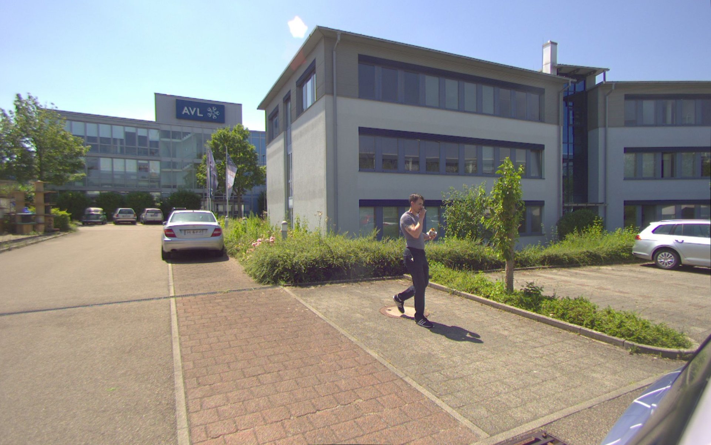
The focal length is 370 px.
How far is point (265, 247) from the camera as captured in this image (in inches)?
321

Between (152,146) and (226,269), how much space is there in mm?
40988

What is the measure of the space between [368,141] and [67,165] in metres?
28.9

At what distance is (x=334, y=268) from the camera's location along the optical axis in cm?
788

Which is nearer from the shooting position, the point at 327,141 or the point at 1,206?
the point at 327,141

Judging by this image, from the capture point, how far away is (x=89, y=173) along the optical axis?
4012cm

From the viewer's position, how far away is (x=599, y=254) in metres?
11.9

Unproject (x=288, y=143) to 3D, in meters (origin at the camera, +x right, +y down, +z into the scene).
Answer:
(-3.87, -4.43, 22.75)

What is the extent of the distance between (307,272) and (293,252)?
499 millimetres

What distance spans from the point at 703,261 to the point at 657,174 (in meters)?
16.2

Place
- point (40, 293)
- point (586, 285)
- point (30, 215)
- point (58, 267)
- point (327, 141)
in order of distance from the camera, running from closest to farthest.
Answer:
1. point (40, 293)
2. point (586, 285)
3. point (58, 267)
4. point (327, 141)
5. point (30, 215)

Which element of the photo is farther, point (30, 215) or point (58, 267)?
point (30, 215)

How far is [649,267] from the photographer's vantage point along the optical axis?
10.8 m

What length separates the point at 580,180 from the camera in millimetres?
24429

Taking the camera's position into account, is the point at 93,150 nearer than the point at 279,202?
No

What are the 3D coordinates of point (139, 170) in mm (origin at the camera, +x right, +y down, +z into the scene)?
(-27638, -6065, 48094)

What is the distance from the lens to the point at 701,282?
8.50 m

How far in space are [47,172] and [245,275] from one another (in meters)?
36.3

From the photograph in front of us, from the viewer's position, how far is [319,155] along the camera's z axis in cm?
1688

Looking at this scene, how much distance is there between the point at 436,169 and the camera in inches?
737

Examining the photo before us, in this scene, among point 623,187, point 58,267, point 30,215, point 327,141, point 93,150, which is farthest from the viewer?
point 93,150

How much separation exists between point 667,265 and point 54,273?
54.2 ft

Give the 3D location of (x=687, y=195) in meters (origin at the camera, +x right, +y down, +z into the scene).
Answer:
(21.02, -1.39, 22.92)
